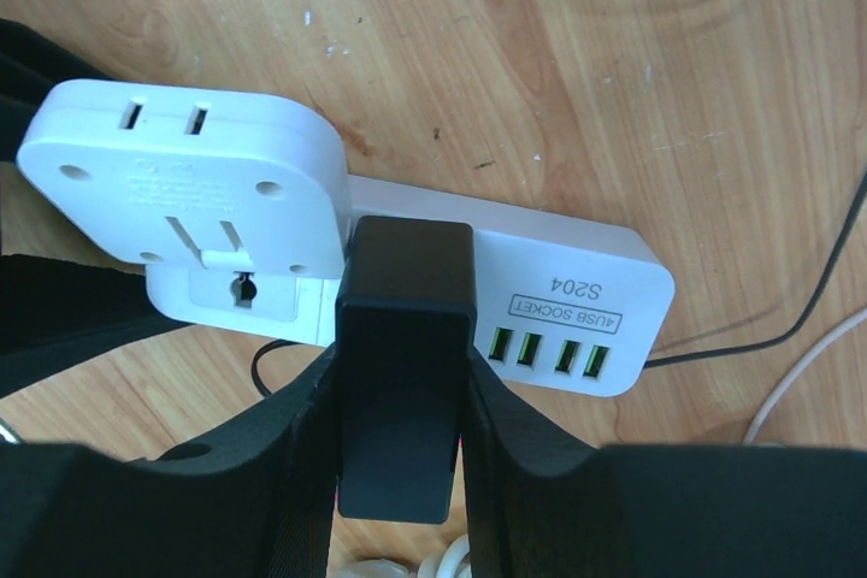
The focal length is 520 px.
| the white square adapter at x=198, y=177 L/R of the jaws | Left. |
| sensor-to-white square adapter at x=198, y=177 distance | 0.103 metres. |
